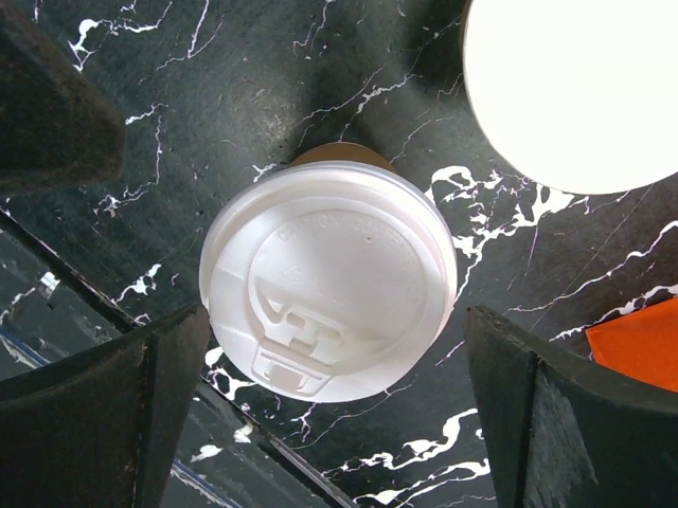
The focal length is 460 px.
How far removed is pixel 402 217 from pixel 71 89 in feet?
0.311

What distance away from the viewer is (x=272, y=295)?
0.497 feet

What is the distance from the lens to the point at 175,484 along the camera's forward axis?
0.362 meters

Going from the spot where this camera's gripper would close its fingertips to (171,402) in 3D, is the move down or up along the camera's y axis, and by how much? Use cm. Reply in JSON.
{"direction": "down", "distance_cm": 2.0}

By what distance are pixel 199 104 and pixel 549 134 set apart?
0.543ft

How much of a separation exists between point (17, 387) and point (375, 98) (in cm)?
18.5

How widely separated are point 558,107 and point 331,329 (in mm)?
99

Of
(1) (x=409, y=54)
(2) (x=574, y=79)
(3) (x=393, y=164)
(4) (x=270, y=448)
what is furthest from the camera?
(4) (x=270, y=448)

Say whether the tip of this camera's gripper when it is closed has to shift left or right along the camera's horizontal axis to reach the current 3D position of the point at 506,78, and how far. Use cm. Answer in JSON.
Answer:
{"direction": "right", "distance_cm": 4.9}

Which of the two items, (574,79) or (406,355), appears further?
(406,355)

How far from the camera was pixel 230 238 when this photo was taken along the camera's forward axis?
0.144m

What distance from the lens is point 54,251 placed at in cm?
27.2

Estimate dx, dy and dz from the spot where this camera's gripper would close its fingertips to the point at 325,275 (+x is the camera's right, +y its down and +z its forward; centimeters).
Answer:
(-0.2, -1.2, 0.0)

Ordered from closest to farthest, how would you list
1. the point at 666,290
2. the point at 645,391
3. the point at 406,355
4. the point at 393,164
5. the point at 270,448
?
the point at 645,391
the point at 406,355
the point at 393,164
the point at 666,290
the point at 270,448

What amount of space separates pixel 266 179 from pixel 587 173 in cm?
9.9

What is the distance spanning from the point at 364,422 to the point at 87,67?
267 millimetres

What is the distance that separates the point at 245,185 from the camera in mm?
245

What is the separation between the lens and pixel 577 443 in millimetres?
74

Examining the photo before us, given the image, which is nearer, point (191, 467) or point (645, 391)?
point (645, 391)

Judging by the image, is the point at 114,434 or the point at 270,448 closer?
the point at 114,434

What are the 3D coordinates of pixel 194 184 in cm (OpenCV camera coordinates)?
(-7.7, -3.7, 24.7)

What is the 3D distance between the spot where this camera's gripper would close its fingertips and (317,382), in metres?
0.031

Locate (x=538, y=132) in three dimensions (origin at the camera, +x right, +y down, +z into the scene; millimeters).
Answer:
(59, -36, 132)

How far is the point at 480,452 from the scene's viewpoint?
0.325 metres

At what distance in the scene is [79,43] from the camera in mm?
219

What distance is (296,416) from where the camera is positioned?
0.321 metres

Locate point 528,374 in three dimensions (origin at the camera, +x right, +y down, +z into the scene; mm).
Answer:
(40, 25, 95)
